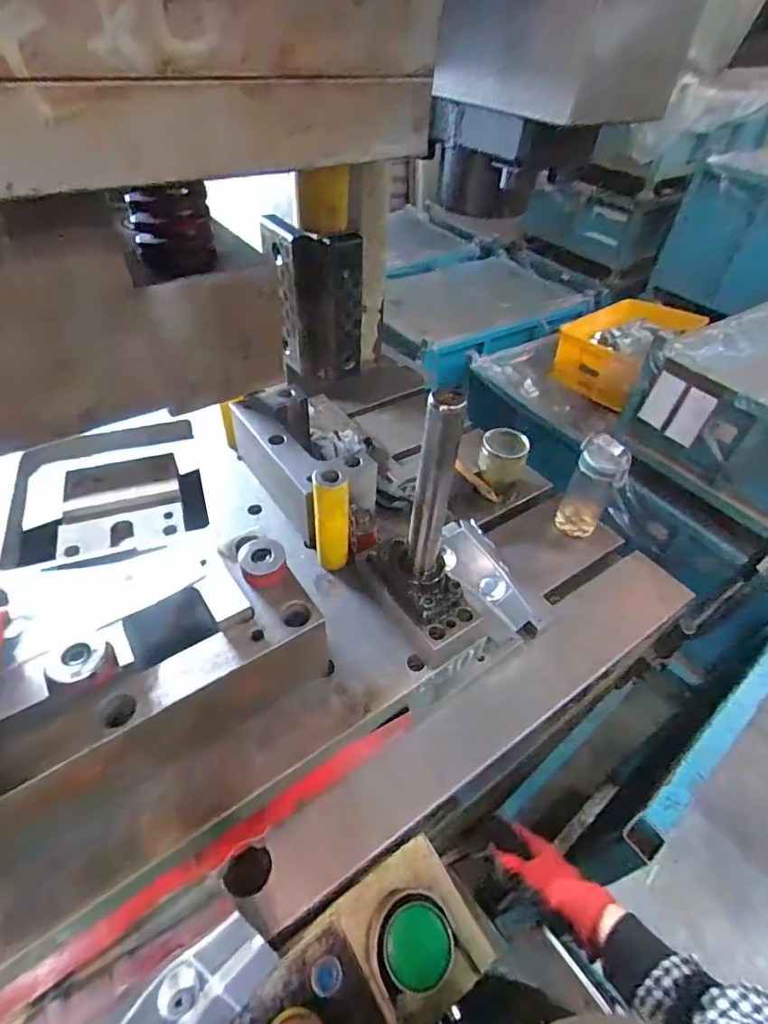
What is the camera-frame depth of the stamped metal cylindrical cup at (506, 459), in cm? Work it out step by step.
Edge pixels: (503, 428), (503, 490)
True size across the view ≈ 11.1 cm
Size in pixels = 490 − 428 = 62 px
Focal length ≈ 510 px
Distance = focal length × true size ÷ size in pixels = 510 × 11.1 ÷ 62 = 91.3 cm
